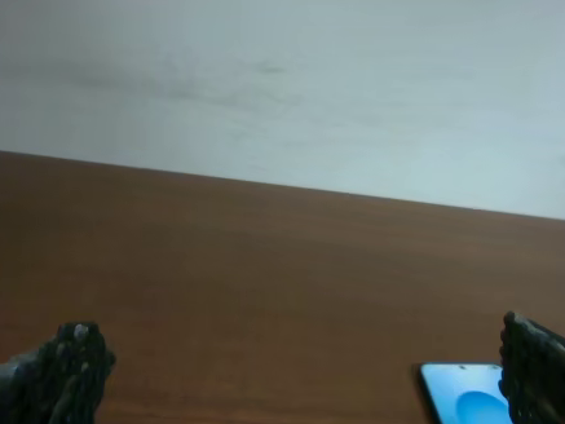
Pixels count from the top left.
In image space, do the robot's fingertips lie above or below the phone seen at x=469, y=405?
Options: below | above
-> above
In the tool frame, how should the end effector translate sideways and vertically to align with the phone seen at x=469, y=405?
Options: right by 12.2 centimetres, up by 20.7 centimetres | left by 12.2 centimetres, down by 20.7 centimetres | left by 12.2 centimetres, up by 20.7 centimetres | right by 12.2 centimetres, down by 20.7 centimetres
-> right by 12.2 centimetres, down by 20.7 centimetres
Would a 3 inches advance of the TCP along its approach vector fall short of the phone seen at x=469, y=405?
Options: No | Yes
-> Yes
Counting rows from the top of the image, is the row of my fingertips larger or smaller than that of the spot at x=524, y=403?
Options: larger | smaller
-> smaller
